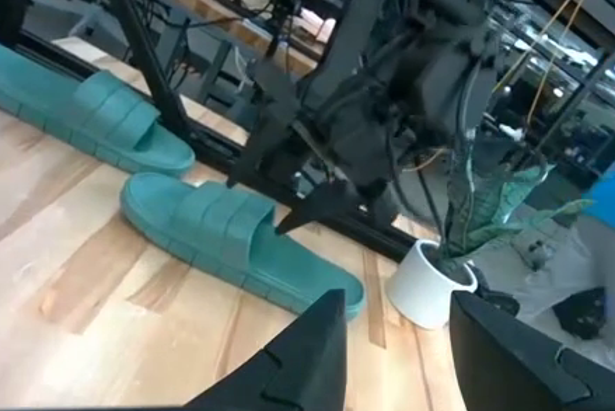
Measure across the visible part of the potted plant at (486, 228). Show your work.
Real size ≈ 23.3 cm
Edges: (422, 326), (527, 168)
Size in the image = √((527 − 422)² + (326 − 168)²) = 190 px
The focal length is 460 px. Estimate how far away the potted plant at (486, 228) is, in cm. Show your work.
Depth = focal length × real size ÷ size in the image = 460 × 23.3 ÷ 190 = 56.4 cm
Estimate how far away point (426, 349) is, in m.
0.542
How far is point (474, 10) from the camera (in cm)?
38.2
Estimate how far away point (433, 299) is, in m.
0.561
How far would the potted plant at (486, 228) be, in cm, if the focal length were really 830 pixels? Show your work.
Depth = focal length × real size ÷ size in the image = 830 × 23.3 ÷ 190 = 101.8 cm
